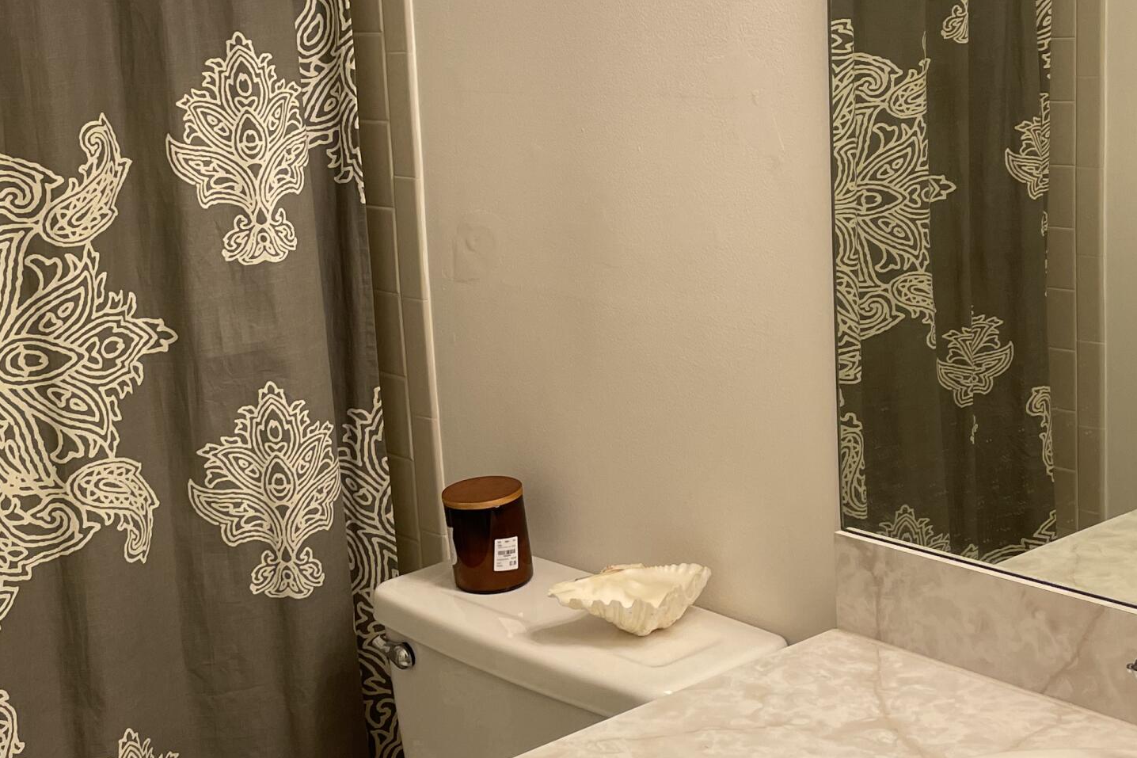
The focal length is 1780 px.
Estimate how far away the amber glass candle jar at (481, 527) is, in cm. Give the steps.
Edge pixels: (478, 477), (496, 593)
Real span ≈ 13.4 cm
Apparent span = √((496 − 478)² + (593 − 477)²) = 117 px
Depth = focal length × real span / apparent span = 1780 × 13.4 / 117 = 203.9 cm
